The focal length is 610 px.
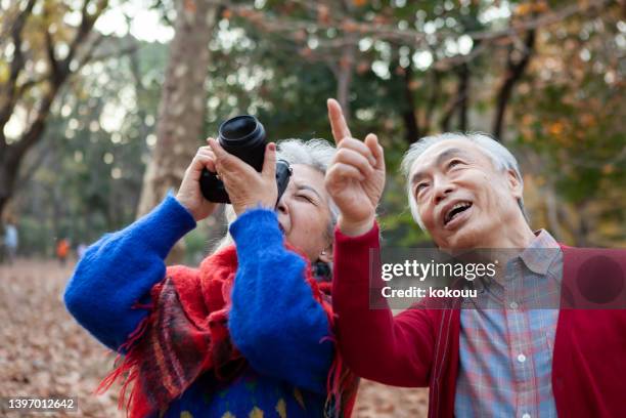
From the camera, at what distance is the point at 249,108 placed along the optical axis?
1232 centimetres

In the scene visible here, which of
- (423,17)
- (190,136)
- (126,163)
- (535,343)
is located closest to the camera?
(535,343)

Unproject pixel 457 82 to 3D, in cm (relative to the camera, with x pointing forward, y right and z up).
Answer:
(1252, 299, 261)

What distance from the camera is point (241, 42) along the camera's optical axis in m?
12.0

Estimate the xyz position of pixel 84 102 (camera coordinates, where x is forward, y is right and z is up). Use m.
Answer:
(27.12, -10.21, 4.73)

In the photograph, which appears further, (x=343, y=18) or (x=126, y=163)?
(x=126, y=163)

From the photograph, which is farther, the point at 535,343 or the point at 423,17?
the point at 423,17

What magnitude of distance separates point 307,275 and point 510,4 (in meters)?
8.85

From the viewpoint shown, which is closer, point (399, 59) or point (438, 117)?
point (399, 59)

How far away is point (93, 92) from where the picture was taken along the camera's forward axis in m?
24.6

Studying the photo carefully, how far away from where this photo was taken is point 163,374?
1645mm

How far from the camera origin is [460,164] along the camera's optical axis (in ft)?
6.25

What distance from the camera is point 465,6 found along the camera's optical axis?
10039 millimetres

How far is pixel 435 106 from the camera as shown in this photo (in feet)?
42.3

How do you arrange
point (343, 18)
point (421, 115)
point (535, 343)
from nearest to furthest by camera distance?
point (535, 343)
point (343, 18)
point (421, 115)

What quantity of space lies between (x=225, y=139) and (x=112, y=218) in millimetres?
29972

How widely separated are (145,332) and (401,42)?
783cm

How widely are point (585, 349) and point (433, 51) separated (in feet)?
17.8

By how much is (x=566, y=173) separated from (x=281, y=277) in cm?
1329

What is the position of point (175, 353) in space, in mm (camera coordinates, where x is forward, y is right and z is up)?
(1653, -375, -394)

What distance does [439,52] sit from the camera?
22.9ft

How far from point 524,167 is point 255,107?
8234 mm

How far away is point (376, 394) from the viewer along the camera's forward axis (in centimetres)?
577
